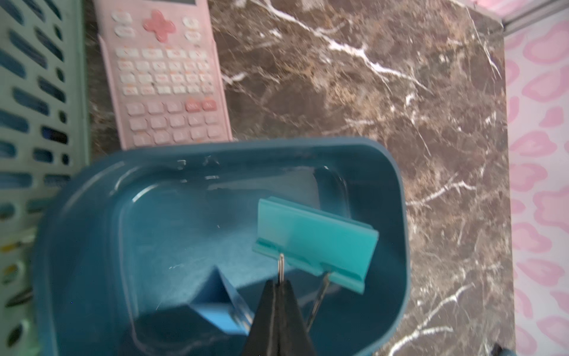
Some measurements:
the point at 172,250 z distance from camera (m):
0.162
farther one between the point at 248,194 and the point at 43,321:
point at 248,194
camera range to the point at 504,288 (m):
0.375
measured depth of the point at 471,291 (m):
0.332
